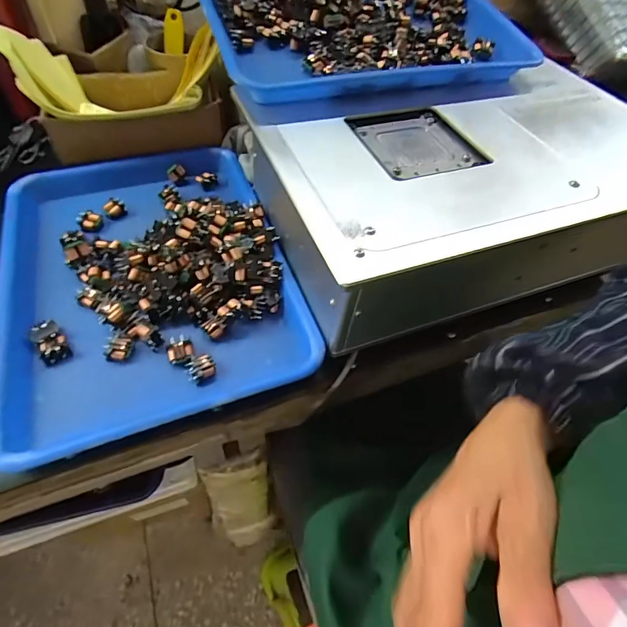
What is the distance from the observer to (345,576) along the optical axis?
343 mm

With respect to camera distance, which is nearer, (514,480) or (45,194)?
(514,480)

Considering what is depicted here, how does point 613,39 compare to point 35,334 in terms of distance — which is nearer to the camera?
point 35,334

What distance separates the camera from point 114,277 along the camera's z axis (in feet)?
1.23

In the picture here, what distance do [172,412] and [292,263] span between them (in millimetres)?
165

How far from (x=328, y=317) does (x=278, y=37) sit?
11.34 inches

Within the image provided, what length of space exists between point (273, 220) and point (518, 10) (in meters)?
0.86

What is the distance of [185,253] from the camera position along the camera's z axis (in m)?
0.35

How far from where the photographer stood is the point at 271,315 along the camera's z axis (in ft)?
1.22

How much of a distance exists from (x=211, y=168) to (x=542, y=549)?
1.554 feet

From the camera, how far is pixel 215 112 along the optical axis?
46.0 cm

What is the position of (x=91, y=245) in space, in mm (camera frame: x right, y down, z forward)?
(-223, -70, 391)

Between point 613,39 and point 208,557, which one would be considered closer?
point 613,39

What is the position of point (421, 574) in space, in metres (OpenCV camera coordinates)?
(0.046, 0.110, 0.181)

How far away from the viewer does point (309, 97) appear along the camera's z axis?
0.35 m

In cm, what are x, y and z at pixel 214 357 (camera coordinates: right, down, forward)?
(-8.6, 3.6, 34.6)

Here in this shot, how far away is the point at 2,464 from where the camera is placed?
0.26 metres

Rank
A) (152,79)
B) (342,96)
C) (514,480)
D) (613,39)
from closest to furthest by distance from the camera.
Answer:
(514,480), (342,96), (152,79), (613,39)

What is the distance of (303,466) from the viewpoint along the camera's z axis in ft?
1.30

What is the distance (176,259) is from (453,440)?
323mm

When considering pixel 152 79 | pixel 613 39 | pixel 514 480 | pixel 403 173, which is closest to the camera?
pixel 514 480

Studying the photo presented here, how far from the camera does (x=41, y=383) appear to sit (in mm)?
318

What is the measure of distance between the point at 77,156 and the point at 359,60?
35.0 centimetres
